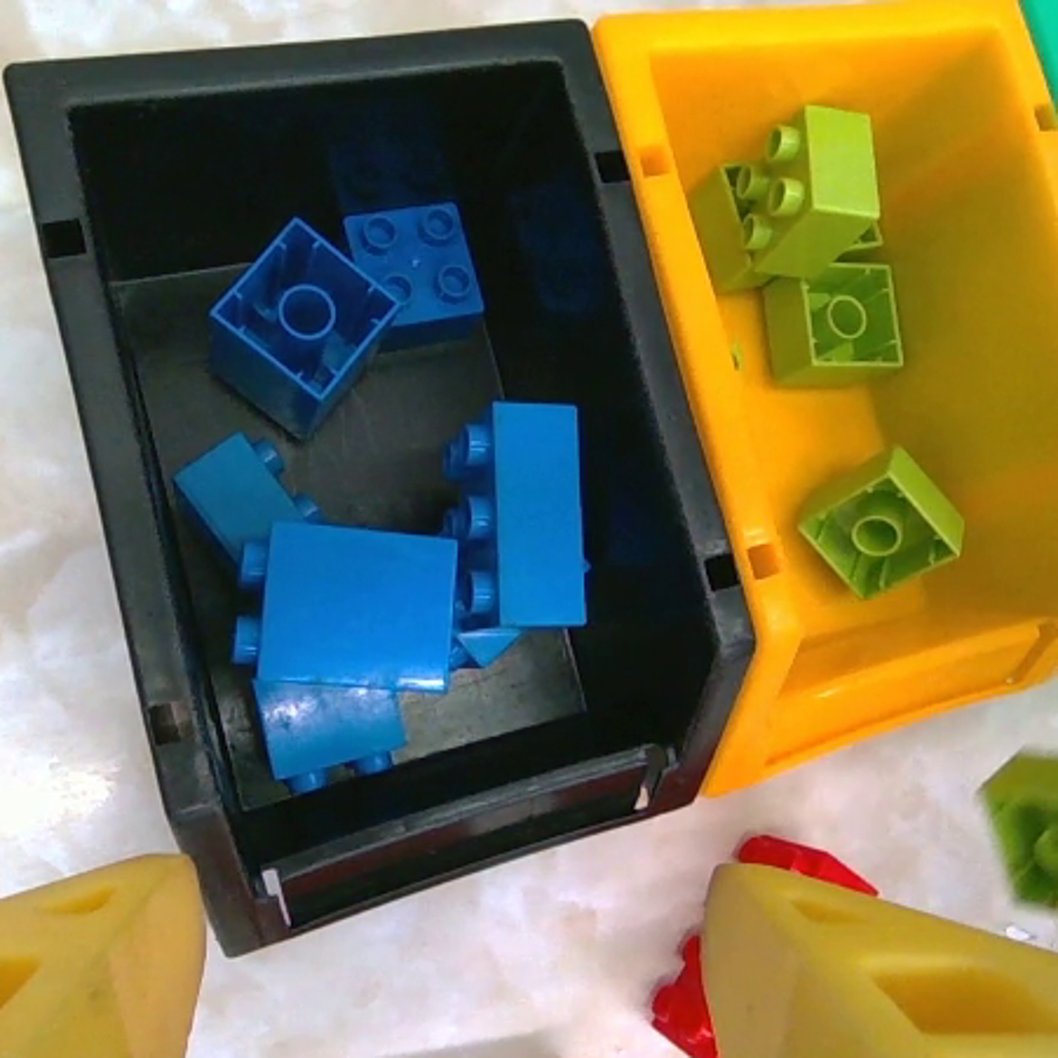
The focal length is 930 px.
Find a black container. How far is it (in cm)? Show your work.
Location: (167, 163)
Opposite edges: (104, 514), (680, 384)
Apparent size = sqrt((680 - 104)^2 + (514 - 384)^2) = 590 px
Actual size: about 11.7 cm
Depth = focal length * actual size / apparent size = 930 * 11.7 / 590 = 18.4 cm
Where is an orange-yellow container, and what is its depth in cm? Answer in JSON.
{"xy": [1016, 404], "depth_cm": 24.6}
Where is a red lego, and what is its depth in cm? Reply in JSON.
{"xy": [751, 845], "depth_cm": 26.7}
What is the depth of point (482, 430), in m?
0.199
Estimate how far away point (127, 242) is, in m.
0.223
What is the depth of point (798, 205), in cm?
23.7
